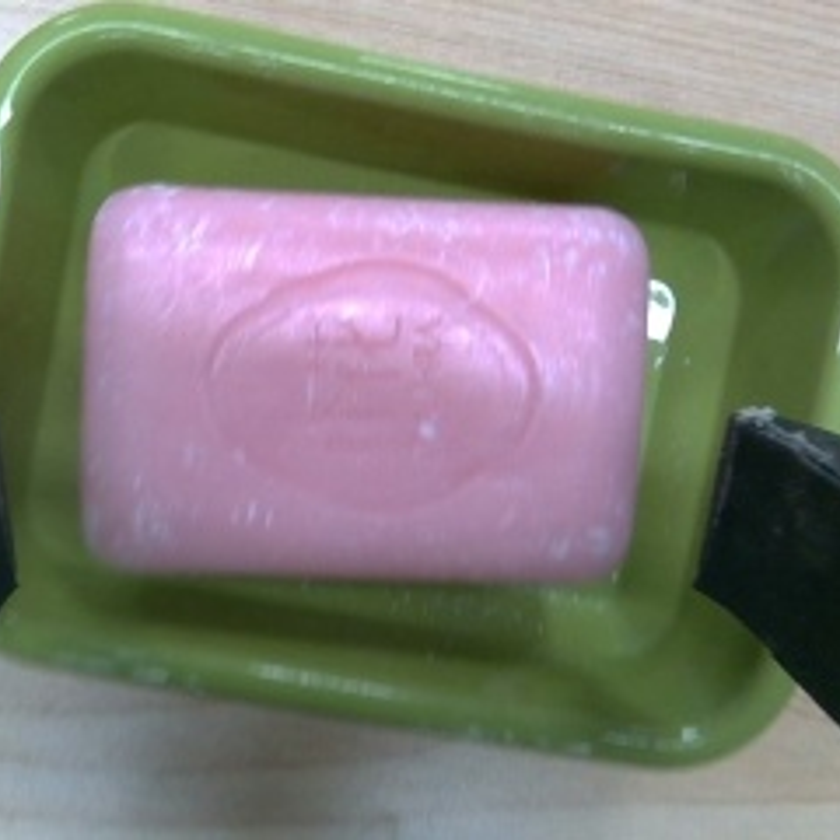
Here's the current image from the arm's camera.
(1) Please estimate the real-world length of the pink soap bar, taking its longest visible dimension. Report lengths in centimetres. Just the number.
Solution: 7.1
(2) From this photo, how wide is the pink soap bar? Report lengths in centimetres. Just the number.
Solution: 4.8
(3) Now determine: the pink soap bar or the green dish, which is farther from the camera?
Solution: green dish
